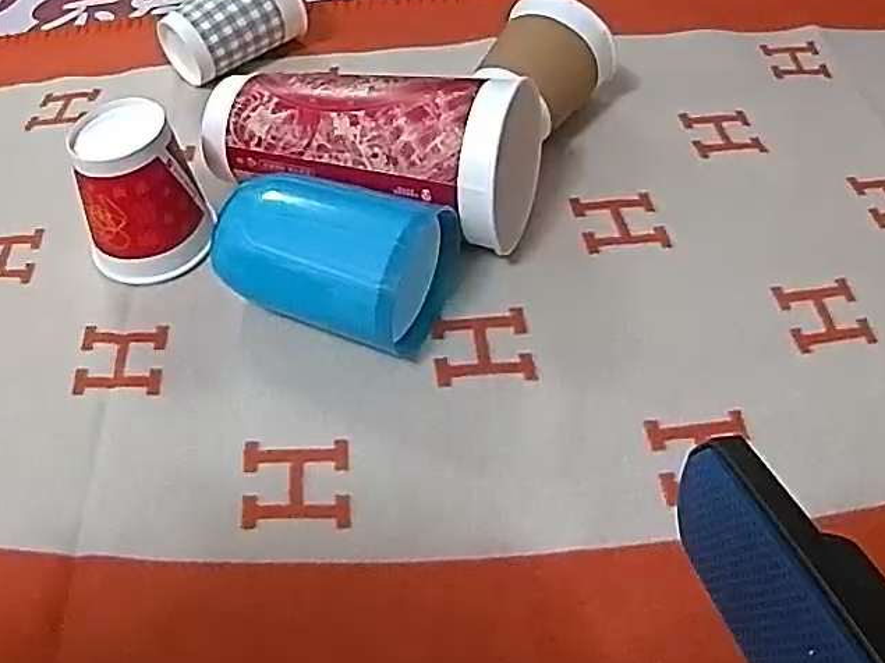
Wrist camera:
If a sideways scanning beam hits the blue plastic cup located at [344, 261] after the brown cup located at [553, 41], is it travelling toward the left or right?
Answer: left
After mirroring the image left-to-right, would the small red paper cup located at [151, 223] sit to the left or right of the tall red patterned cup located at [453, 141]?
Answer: right
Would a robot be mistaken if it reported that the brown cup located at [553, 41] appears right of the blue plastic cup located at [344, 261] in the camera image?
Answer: no
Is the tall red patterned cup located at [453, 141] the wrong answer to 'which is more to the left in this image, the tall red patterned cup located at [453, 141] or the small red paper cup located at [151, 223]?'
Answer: yes
